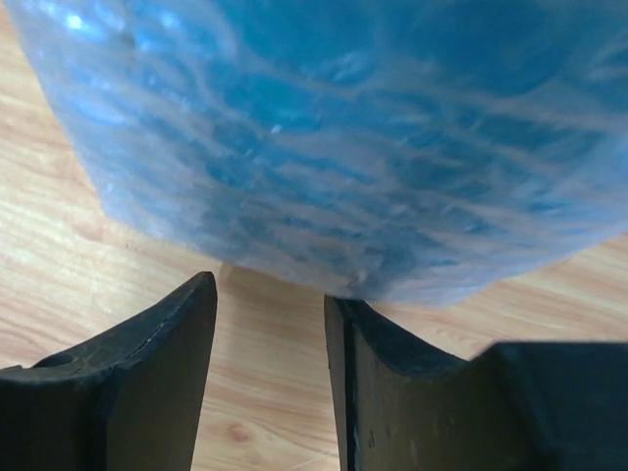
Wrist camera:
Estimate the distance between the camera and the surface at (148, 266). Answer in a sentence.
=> The surface at (148, 266) is at a depth of 15.5cm.
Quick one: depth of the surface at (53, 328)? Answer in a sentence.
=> The distance from the camera to the surface at (53, 328) is 15.7cm.
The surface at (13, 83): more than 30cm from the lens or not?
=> no
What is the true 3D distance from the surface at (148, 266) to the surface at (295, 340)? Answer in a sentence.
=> The Euclidean distance from the surface at (148, 266) to the surface at (295, 340) measures 6.3cm.
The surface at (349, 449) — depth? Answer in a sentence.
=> Looking through the camera, the surface at (349, 449) is about 9.3cm away.
